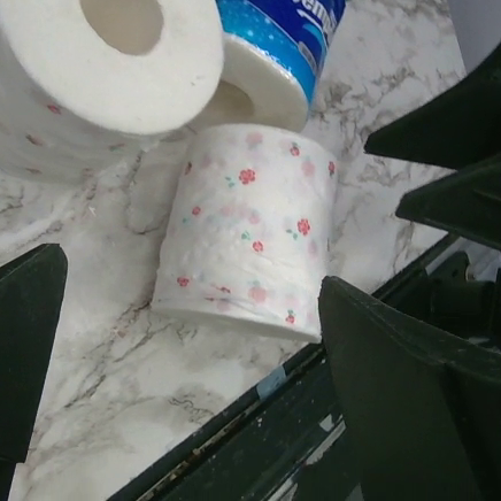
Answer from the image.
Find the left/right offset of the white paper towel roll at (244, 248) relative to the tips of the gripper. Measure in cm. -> right by 2.7 cm
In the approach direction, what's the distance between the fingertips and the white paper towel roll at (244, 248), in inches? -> ~2.7 in
